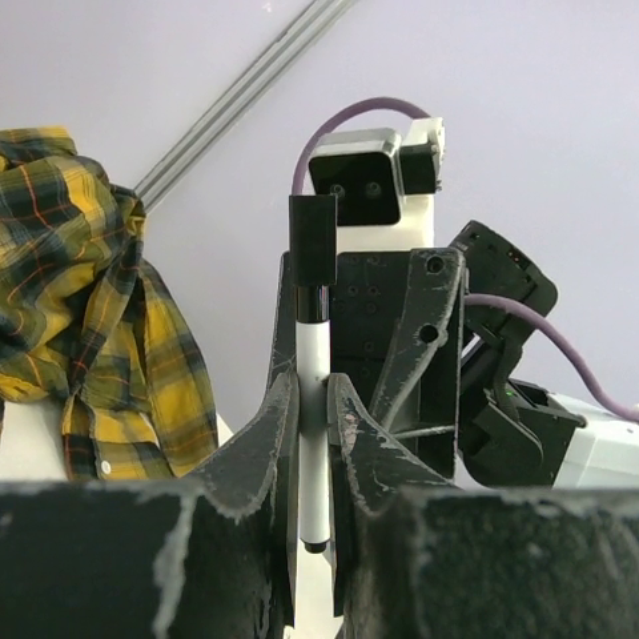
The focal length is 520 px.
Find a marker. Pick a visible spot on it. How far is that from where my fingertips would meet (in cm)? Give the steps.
Where the fingertips would meet: at (313, 385), depth: about 14.9 cm
Marker: at (312, 212), depth: about 13.3 cm
Ahead = object depth - fingertip depth = 13.3 - 14.9 = -1.6 cm
Right of the fingertips: about 0.0 cm
Down from the fingertips: about -4.6 cm
Total distance = sqrt(ahead^2 + right^2 + down^2) = sqrt((-1.6)^2 + 0.0^2 + (-4.6)^2) = 4.9 cm
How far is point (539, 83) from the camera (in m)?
0.723
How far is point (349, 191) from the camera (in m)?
0.247
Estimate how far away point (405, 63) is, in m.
0.778
